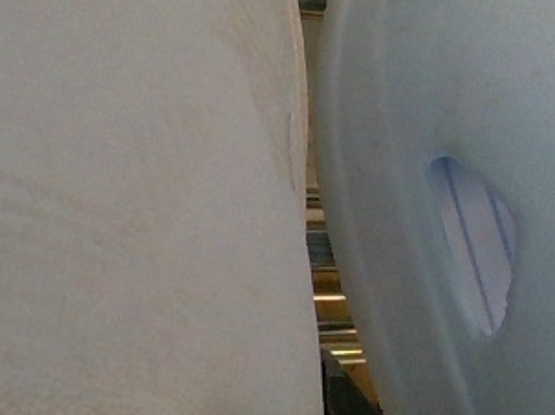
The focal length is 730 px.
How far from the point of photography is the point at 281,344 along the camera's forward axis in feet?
0.243

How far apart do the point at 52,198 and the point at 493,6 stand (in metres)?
0.093

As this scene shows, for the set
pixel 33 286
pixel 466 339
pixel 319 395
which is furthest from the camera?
pixel 466 339

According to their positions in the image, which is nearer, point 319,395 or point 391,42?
point 319,395

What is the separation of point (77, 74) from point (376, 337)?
81 mm

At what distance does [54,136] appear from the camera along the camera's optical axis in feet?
0.202

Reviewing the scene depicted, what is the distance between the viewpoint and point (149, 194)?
0.065 m

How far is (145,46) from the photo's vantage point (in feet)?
0.232

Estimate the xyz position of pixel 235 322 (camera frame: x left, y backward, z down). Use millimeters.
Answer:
(4, -69, 11)

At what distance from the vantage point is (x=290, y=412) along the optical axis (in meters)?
0.073

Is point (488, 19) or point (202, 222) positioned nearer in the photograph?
point (202, 222)

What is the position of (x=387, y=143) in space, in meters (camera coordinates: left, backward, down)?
(-0.019, -0.131, -0.011)

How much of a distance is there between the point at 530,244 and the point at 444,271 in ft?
0.047

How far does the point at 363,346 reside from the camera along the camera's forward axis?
5.20 inches

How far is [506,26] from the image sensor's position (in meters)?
0.125

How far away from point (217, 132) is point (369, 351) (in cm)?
7.1

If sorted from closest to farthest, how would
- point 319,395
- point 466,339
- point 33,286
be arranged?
point 33,286, point 319,395, point 466,339

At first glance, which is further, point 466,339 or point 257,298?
point 466,339

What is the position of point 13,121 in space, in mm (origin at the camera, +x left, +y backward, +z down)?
(22, -60, -7)

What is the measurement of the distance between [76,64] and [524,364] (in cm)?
7.5

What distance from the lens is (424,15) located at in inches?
5.23

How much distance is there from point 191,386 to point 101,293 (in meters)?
0.012

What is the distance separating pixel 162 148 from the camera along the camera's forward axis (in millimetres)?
67
